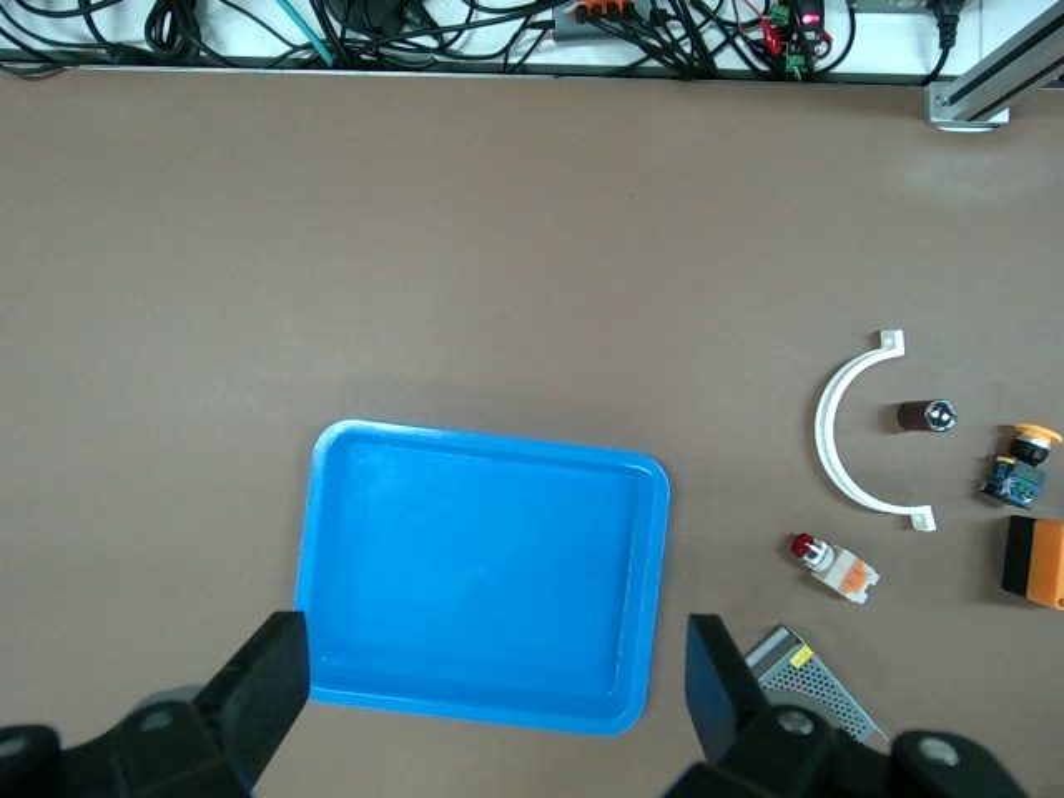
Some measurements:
**Question:** Would a ruler show the blue tray as wider than 0.74 meters?
**Answer:** no

**Question:** What distance separates the blue tray from the camera?
**Answer:** 0.620 meters from the camera.

